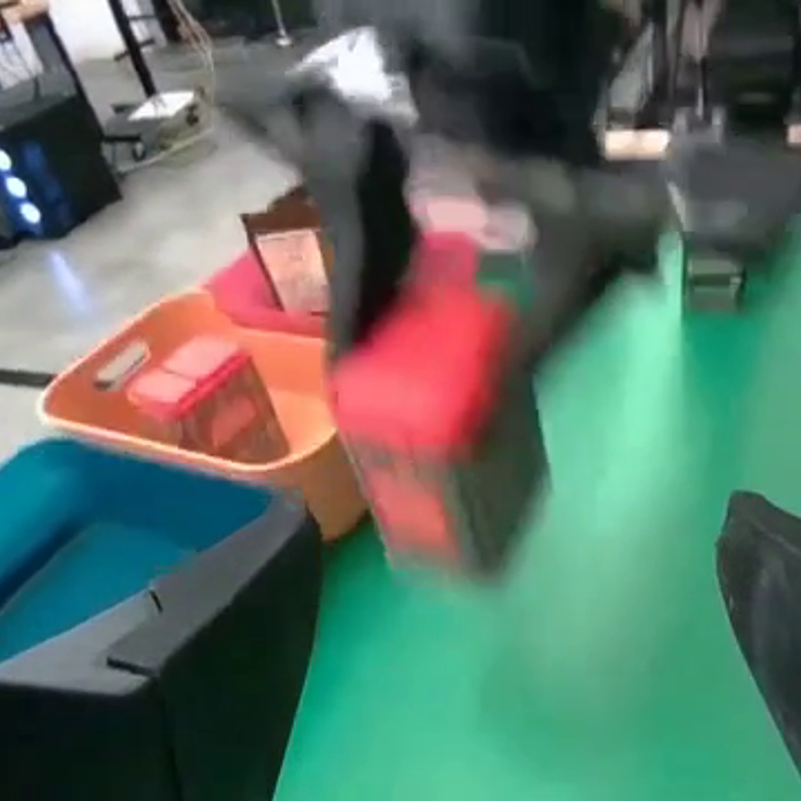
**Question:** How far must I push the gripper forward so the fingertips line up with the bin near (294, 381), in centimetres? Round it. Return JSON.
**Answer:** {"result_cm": 40}

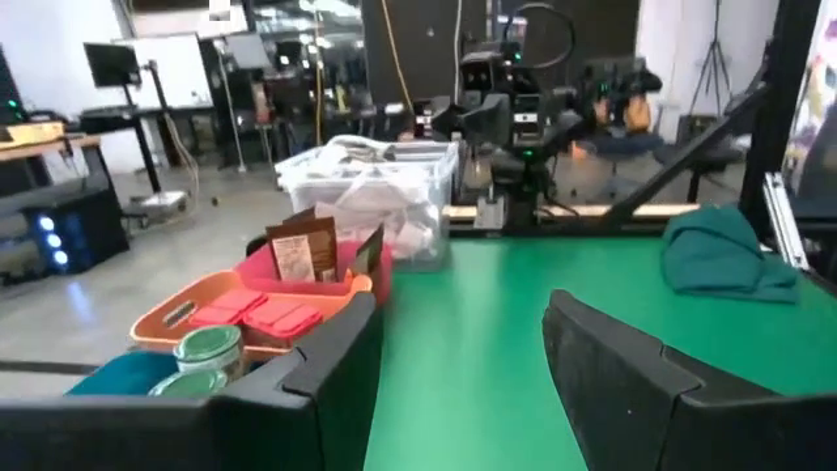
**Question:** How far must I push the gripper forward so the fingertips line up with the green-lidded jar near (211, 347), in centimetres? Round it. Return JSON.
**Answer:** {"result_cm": 17}

